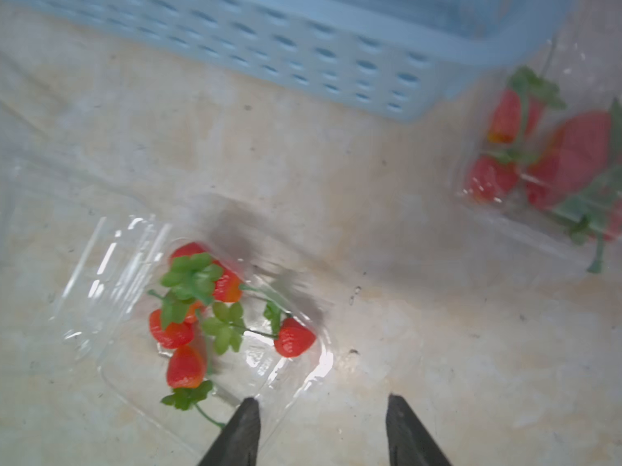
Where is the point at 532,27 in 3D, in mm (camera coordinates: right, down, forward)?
(54, -46, 65)

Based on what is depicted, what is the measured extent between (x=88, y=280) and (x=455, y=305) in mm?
220

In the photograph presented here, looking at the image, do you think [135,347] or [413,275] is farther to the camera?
[135,347]

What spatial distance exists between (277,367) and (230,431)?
10.0cm

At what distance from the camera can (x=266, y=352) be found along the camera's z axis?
0.168m

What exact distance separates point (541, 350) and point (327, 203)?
0.142 m

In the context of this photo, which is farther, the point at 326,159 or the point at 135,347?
the point at 135,347

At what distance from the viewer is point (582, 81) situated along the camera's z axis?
125 mm

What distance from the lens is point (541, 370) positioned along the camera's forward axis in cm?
14.7

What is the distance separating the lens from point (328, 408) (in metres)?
0.167

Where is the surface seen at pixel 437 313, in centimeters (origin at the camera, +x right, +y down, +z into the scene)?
(7.2, 4.2, 15.0)

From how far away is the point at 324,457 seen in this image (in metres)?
0.172

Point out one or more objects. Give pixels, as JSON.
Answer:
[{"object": "clear container", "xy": [213, 317]}]

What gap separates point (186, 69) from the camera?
155mm

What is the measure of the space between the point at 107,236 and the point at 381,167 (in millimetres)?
166

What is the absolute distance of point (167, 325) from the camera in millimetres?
149

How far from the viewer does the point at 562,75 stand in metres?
0.126

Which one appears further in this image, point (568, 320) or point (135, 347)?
point (135, 347)
